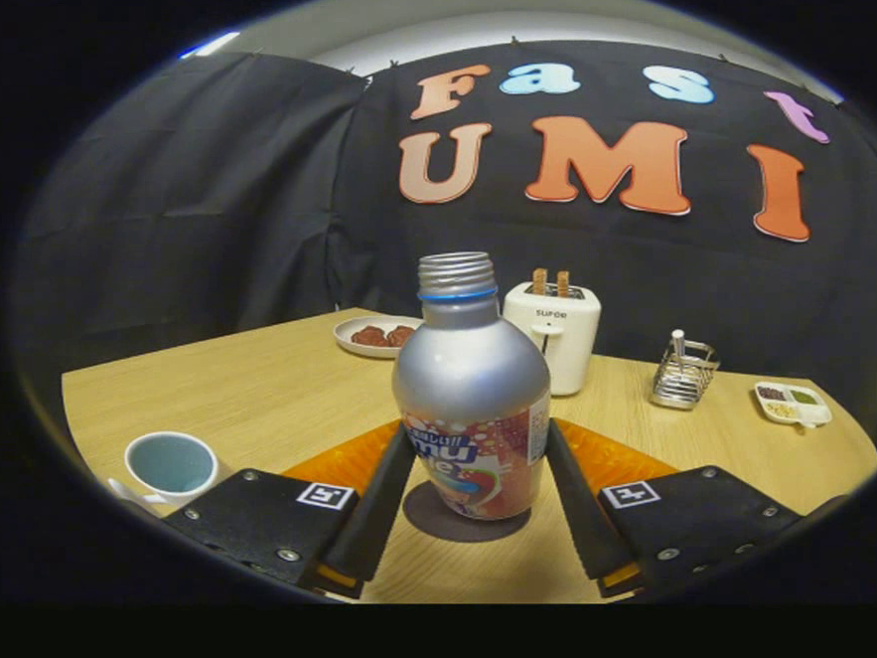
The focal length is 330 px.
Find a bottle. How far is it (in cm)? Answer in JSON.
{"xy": [472, 391], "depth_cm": 10.4}
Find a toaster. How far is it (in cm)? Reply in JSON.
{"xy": [561, 334], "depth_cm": 38.8}
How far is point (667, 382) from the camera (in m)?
0.379
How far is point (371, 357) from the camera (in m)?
0.522
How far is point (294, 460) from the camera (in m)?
0.234
